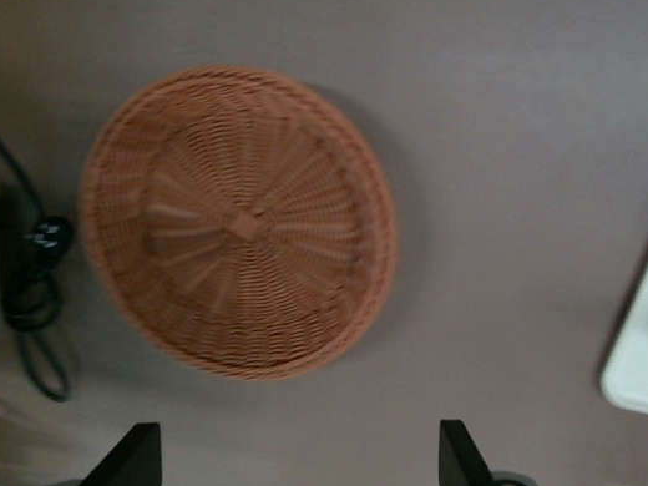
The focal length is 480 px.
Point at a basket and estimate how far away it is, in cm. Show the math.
Pixel: (239, 224)
Endpoints: (123, 105), (357, 338)
Size in pixels = √((357 − 123)² + (338 − 105)²) = 330 px
True size ≈ 28.6 cm
Distance = focal length × true size / size in pixels = 480 × 28.6 / 330 = 41.6 cm
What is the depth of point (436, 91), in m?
0.416
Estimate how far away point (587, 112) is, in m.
0.407
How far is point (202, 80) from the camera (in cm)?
40.5
